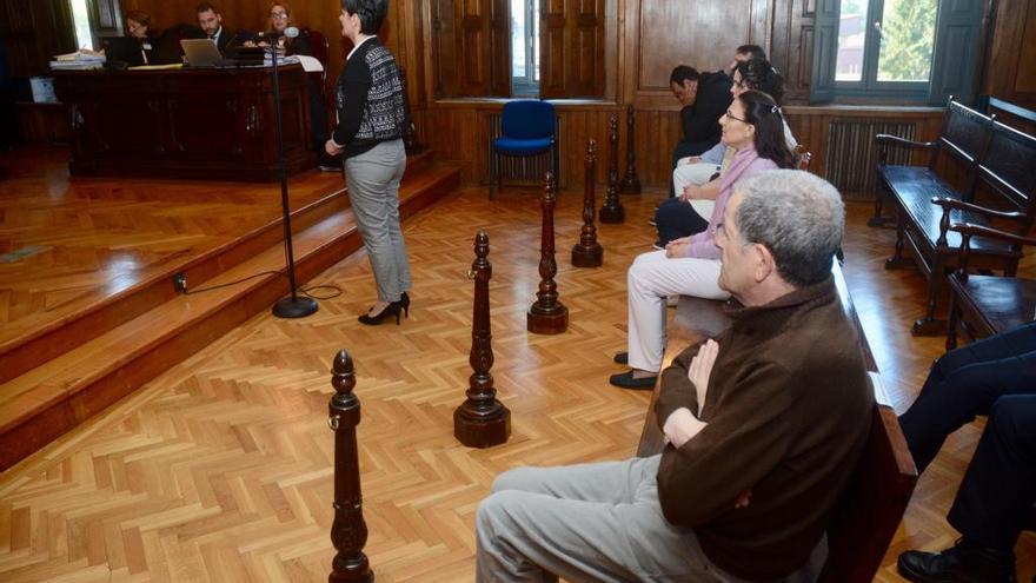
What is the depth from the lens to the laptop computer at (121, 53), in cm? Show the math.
Edge pixels: (103, 49), (143, 49)
Physical span parallel to the image plane ≈ 32.9 cm
Span in pixels = 143 - 103 = 40 px
Focal length ≈ 860 px
Depth = focal length × physical span / span in pixels = 860 × 32.9 / 40 = 707.4 cm
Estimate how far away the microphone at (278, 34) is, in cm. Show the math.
Edge pixels: (259, 36), (299, 30)
Physical span parallel to the image plane ≈ 20.5 cm
Span in pixels = √((299 - 259)² + (36 - 30)²) = 40 px
Depth = focal length × physical span / span in pixels = 860 × 20.5 / 40 = 440.8 cm
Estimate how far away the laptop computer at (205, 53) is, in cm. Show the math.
Edge pixels: (183, 60), (224, 59)
Physical span parallel to the image plane ≈ 31.2 cm
Span in pixels = √((224 - 183)² + (60 - 59)²) = 41 px
Depth = focal length × physical span / span in pixels = 860 × 31.2 / 41 = 654.4 cm
